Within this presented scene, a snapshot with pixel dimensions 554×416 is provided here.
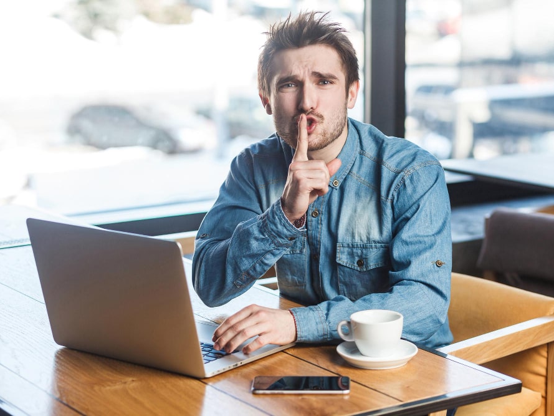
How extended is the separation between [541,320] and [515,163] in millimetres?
1573

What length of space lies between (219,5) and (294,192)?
5.47ft

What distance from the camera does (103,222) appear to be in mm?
2880

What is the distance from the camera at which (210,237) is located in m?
1.82

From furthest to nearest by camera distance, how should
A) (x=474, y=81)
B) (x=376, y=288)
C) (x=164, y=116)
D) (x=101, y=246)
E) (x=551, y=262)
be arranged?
(x=474, y=81), (x=164, y=116), (x=551, y=262), (x=376, y=288), (x=101, y=246)

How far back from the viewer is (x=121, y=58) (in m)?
2.84

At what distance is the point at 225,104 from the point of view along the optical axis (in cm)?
304

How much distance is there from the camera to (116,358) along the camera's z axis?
139 centimetres

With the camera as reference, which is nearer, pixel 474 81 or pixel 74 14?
pixel 74 14

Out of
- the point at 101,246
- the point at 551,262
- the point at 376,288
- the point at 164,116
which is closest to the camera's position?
the point at 101,246

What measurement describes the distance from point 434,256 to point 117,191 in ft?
5.40

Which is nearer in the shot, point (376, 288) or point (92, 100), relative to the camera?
point (376, 288)

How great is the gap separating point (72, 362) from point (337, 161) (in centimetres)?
65

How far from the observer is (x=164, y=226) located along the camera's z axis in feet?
9.89

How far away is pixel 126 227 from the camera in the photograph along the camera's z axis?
2.92 meters

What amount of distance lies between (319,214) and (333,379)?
0.60 m

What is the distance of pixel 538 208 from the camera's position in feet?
9.83

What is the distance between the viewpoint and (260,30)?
10.1ft

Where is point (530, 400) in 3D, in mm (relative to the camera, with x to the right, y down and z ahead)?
(590, 447, 1815)

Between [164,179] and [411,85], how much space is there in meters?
1.19

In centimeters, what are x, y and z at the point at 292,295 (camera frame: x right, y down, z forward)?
(4, 21, 188)

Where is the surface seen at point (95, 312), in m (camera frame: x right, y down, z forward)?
(-0.32, 0.18, 1.36)
